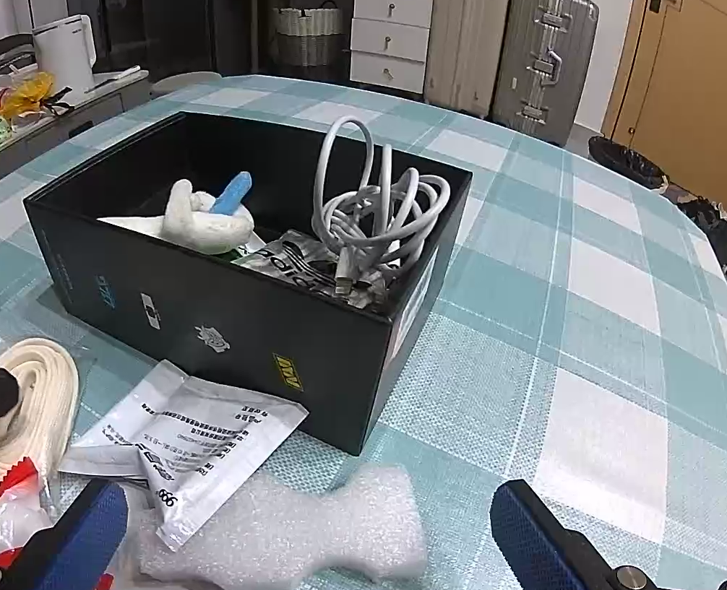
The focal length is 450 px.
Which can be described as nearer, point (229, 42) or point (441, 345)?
point (441, 345)

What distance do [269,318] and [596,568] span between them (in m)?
0.112

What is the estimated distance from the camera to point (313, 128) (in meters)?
0.422

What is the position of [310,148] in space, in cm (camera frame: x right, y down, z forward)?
(-2.6, -7.7, 22.2)

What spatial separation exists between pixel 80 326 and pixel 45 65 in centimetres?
103.8

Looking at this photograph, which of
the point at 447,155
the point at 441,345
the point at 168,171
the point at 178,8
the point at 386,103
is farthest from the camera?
the point at 178,8

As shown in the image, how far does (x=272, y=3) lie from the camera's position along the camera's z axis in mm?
1933

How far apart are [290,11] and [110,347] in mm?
2020

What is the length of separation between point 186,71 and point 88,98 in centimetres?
147.6

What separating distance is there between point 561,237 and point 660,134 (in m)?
2.181

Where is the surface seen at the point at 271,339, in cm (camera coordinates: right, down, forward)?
(-3.0, 1.4, 14.1)

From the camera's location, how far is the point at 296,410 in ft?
0.506

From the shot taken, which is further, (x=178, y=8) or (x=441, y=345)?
(x=178, y=8)

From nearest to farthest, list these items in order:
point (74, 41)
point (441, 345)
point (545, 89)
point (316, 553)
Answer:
point (316, 553)
point (441, 345)
point (74, 41)
point (545, 89)

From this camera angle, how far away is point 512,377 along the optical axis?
20.6 centimetres

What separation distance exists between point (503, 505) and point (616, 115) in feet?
7.834

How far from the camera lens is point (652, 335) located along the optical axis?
9.77 inches

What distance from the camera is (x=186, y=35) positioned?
1930 millimetres

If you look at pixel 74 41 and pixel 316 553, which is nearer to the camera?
pixel 316 553

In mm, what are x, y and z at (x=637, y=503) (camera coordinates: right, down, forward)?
(129, 88, 158)

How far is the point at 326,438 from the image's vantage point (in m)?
0.165

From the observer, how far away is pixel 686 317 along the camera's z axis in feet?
0.890

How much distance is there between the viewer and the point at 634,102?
177.1 cm
